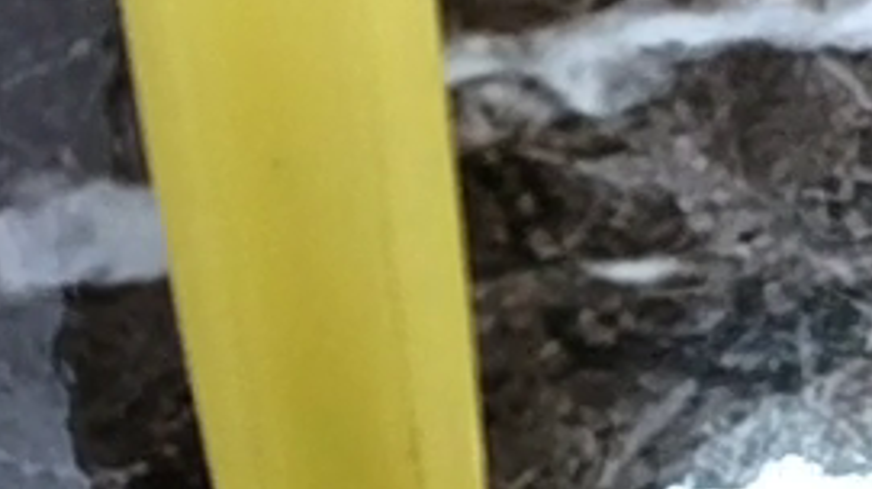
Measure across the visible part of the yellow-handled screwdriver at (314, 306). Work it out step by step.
Real size ~ 1.6 cm
Edges: (182, 327), (465, 283)
Size in the image = sqrt((465 - 182)**2 + (327 - 283)**2) = 286 px
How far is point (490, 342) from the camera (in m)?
0.078
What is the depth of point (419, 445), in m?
0.064
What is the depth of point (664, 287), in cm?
7.6
